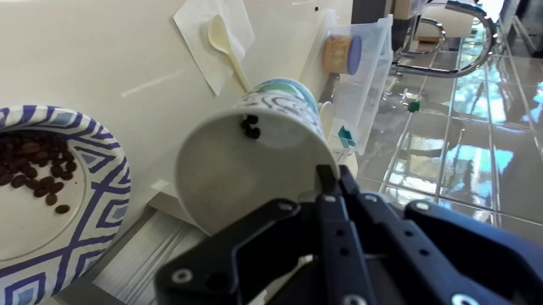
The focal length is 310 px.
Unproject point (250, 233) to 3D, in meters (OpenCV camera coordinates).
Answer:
(-0.008, 0.026, 0.103)

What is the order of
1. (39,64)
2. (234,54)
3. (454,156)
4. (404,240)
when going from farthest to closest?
(454,156) → (234,54) → (39,64) → (404,240)

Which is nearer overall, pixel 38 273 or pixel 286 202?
pixel 286 202

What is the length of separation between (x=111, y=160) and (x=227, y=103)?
21.4cm

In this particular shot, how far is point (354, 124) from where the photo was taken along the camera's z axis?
59.5 cm

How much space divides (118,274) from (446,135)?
0.855 metres

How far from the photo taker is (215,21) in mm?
382

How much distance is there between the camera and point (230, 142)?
0.217m

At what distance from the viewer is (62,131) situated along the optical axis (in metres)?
0.229

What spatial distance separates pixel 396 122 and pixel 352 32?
0.356 meters

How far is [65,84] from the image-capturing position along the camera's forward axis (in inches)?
9.88

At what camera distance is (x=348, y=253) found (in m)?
0.087

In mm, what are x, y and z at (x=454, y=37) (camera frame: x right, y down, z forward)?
(857, -549, 1476)

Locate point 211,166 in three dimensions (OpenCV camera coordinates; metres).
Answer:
(-0.040, 0.008, 0.198)

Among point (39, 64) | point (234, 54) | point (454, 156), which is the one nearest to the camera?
point (39, 64)

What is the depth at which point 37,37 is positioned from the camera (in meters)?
0.228

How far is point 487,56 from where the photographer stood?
952 mm

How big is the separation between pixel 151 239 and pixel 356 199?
0.264 m

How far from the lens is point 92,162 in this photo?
265mm

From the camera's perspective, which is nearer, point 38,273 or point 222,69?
point 38,273

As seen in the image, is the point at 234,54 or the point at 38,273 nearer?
the point at 38,273

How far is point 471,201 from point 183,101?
60.6 cm

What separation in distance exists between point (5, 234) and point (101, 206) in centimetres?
6.7
